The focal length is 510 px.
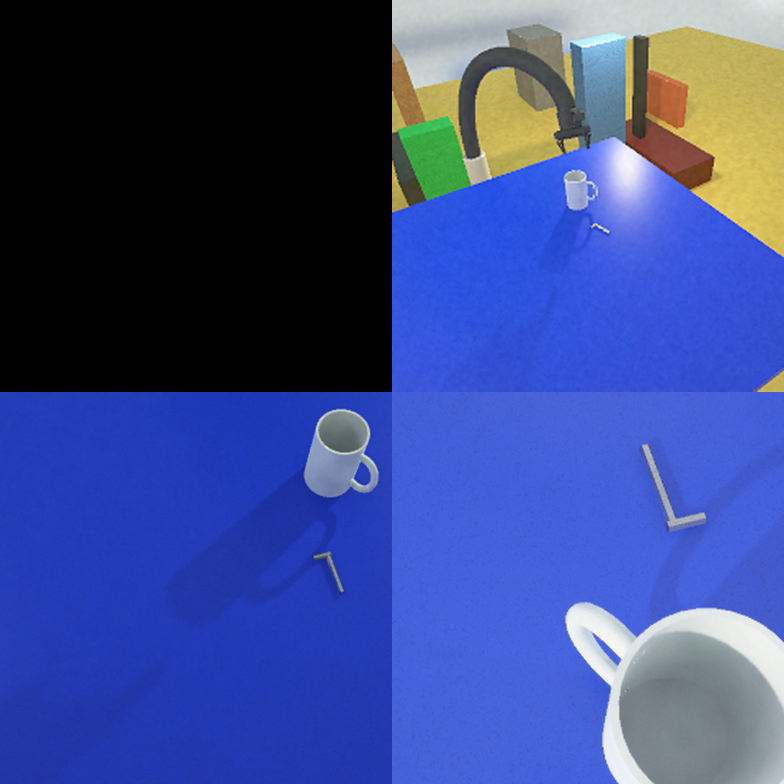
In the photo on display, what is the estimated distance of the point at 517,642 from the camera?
29.5 cm

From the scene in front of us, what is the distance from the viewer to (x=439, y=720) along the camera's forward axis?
11.00 inches

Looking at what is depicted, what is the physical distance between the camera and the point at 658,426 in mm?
350

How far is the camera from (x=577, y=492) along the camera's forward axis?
0.331 m

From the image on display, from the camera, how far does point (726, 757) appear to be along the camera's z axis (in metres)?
0.264

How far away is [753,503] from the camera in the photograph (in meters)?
0.328

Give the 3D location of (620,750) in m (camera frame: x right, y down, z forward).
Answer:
(0.011, 0.053, 0.165)

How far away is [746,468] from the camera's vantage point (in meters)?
0.338

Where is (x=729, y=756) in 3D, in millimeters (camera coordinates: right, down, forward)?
(75, 89, 259)

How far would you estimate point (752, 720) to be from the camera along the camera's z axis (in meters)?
0.228

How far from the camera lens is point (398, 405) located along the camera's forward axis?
1.164 ft
